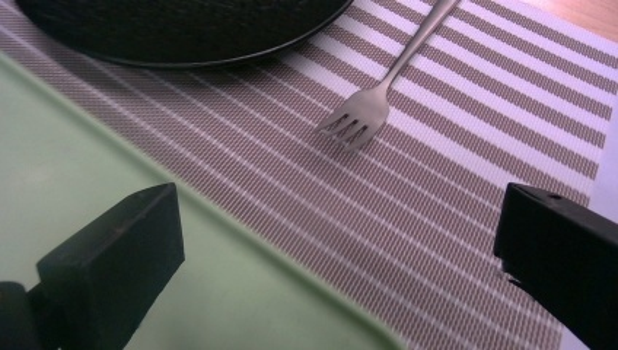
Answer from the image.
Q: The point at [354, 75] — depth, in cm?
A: 17.7 cm
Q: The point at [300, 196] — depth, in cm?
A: 14.5 cm
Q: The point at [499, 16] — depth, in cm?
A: 20.8 cm
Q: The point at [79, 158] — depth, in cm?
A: 14.0 cm
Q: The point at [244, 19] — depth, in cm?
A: 17.5 cm
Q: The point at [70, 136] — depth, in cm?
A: 14.4 cm
